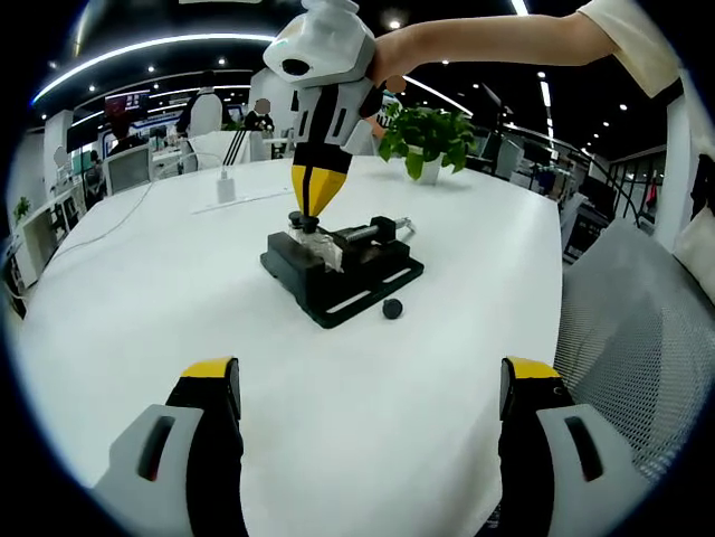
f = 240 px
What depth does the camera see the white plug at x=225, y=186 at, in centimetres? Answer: Roughly 41.6 centimetres.
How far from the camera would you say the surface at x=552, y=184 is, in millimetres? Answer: 3301 millimetres or so.
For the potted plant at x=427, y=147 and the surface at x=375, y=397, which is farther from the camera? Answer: The potted plant at x=427, y=147 sits farther back.
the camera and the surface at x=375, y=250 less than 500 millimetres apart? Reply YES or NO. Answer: YES
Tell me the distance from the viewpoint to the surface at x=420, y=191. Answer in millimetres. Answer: The depth is 694 millimetres.
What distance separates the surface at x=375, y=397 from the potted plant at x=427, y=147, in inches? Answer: That's roughly 29.8 inches.
